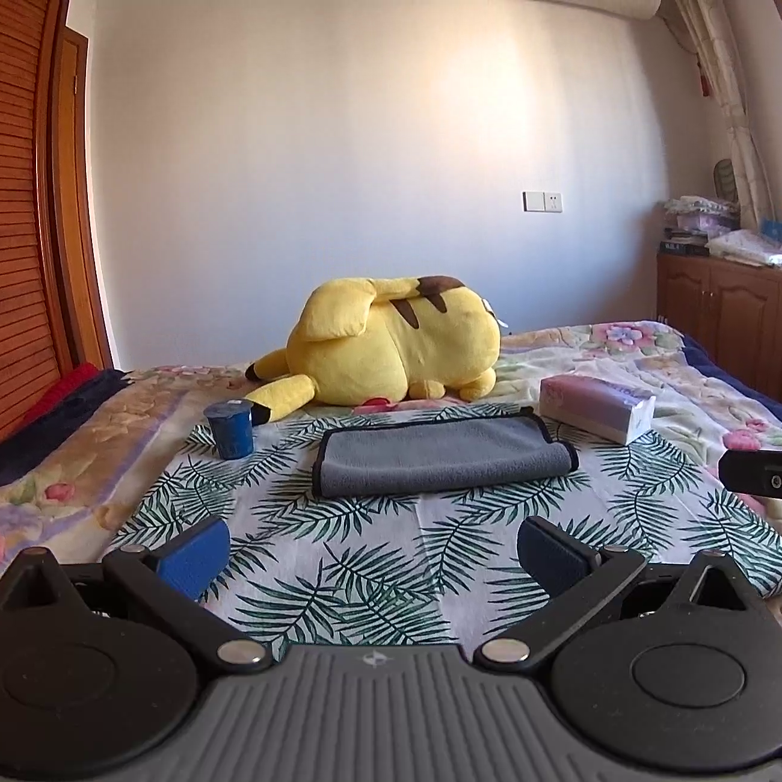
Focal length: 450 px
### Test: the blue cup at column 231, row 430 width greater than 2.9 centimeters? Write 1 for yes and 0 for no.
1

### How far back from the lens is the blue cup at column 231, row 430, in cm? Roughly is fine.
56 centimeters

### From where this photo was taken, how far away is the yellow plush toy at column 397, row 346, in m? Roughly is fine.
0.77 meters

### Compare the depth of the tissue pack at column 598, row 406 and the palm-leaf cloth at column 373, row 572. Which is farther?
the tissue pack

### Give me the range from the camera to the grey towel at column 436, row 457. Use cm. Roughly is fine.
52 centimeters

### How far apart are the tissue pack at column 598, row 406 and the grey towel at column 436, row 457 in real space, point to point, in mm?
235 millimeters

